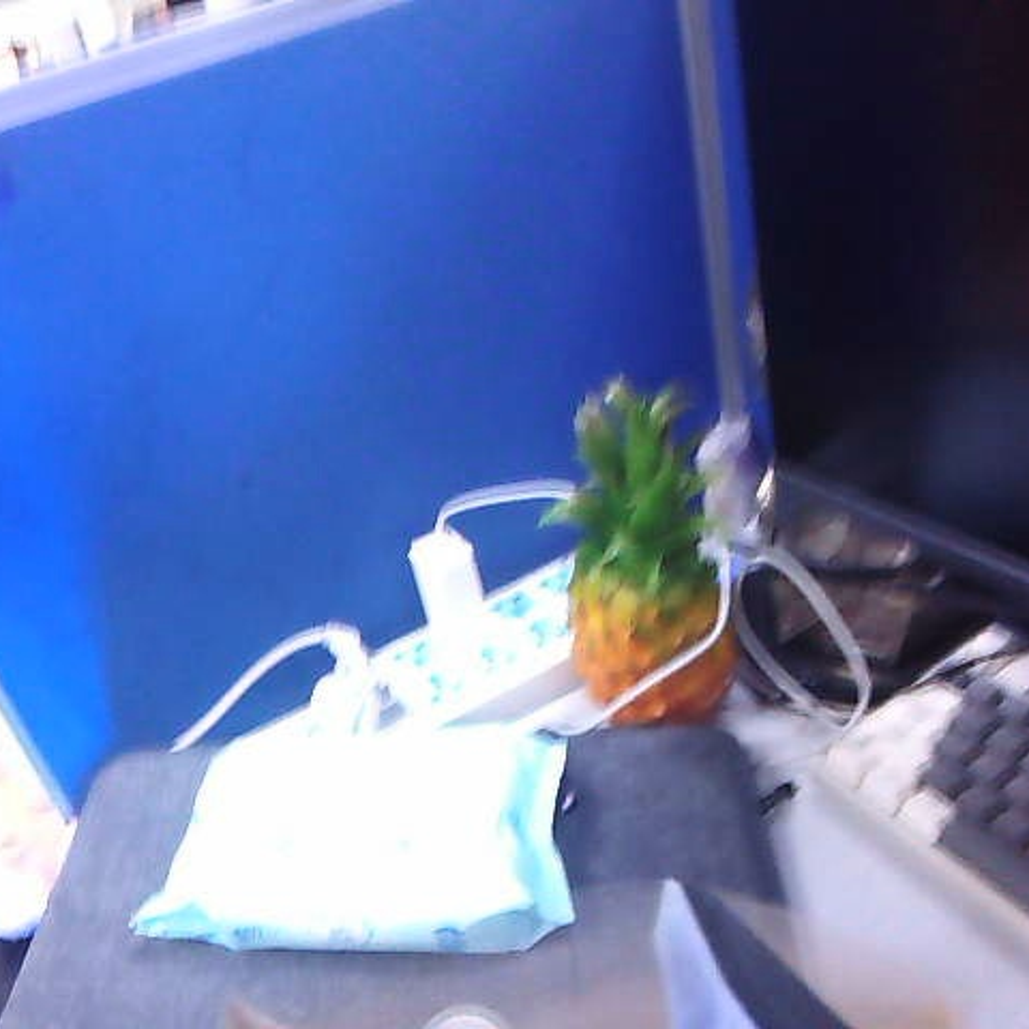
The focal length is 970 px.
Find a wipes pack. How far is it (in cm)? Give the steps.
Pixel: (363, 865)
Edge pixels: (183, 840), (552, 840)
Size in the image = 552 - 183 = 369 px
Physical size ≈ 21.5 cm
Depth = focal length · physical size / size in the image = 970 · 21.5 / 369 = 56.5 cm
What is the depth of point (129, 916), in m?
0.580
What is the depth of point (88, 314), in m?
0.571
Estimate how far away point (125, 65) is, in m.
0.535
